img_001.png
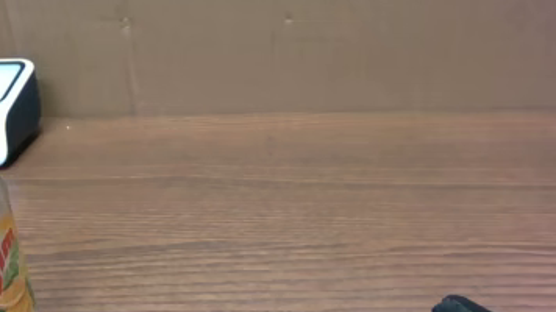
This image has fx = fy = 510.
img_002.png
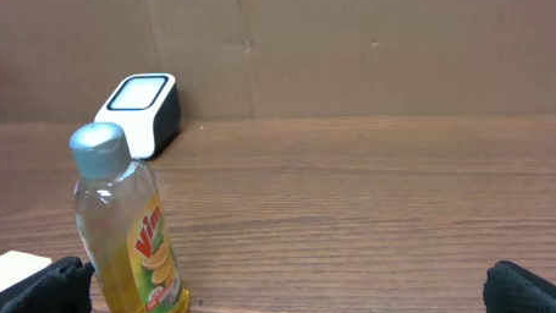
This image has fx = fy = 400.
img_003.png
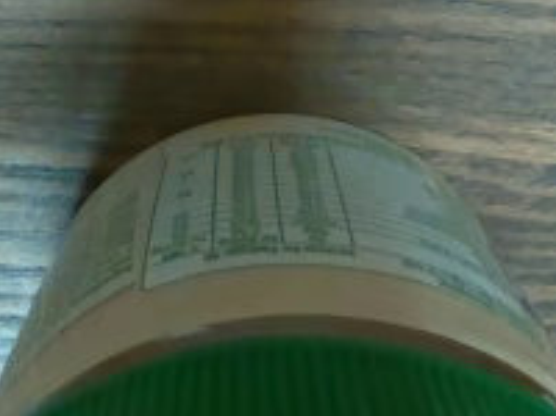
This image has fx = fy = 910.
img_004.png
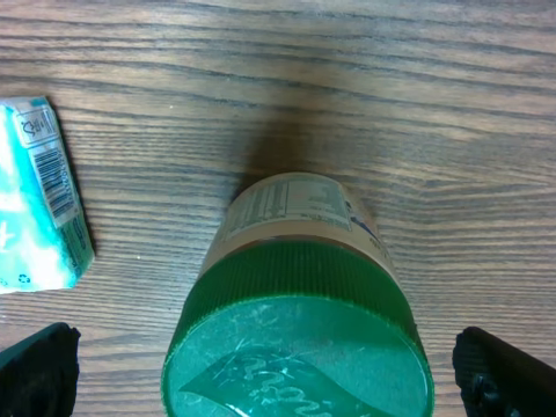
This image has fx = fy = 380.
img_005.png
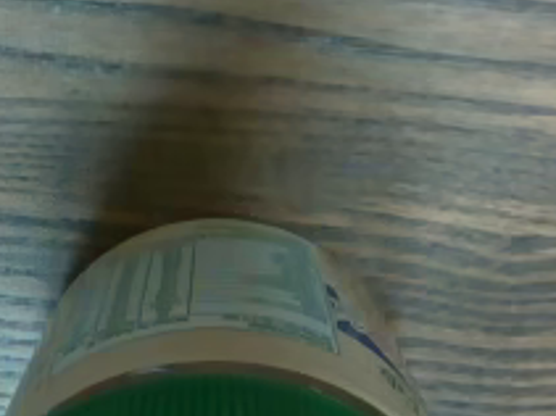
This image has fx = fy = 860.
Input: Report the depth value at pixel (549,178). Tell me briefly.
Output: Pixel (549,178) has a depth from the camera of 15.7 centimetres.
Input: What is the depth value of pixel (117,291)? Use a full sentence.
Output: Seen from the camera, pixel (117,291) lies at a depth of 12.4 centimetres.
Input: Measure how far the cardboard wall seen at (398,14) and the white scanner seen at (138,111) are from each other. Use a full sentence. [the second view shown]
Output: The estimated distance from the white scanner seen at (138,111) to the cardboard wall seen at (398,14) is 38.2 centimetres.
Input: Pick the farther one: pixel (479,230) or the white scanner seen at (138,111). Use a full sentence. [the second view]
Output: For pixel (479,230) versus the white scanner seen at (138,111), the deeper object is the white scanner seen at (138,111).
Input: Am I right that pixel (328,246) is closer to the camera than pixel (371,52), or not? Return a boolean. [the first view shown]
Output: true
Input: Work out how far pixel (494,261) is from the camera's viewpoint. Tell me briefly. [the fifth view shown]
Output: The camera sees pixel (494,261) at a depth of 16.1 centimetres.
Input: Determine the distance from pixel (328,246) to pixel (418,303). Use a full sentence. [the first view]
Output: The real-world distance between pixel (328,246) and pixel (418,303) is approximately 7.7 centimetres.
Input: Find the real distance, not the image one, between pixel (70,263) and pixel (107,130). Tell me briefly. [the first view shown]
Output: Between pixel (70,263) and pixel (107,130), the distance is 24.4 centimetres.
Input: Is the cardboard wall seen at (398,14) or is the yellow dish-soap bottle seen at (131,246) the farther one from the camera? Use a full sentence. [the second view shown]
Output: In terms of distance to the camera, between the cardboard wall seen at (398,14) and the yellow dish-soap bottle seen at (131,246) the larger belongs to the cardboard wall.
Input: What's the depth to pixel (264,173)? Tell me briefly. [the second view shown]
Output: From the lens, pixel (264,173) is about 49.8 centimetres away.
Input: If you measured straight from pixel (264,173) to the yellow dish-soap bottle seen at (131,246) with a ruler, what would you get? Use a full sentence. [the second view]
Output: Going straight from pixel (264,173) to the yellow dish-soap bottle seen at (131,246) covers 25.2 centimetres.
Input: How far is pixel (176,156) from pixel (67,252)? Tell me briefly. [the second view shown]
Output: Straight-line distance, pixel (176,156) to pixel (67,252): 19.4 centimetres.
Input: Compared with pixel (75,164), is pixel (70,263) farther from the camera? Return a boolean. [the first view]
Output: false
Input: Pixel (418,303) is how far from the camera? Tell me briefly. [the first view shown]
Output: The camera is separated from pixel (418,303) by 35.9 centimetres.
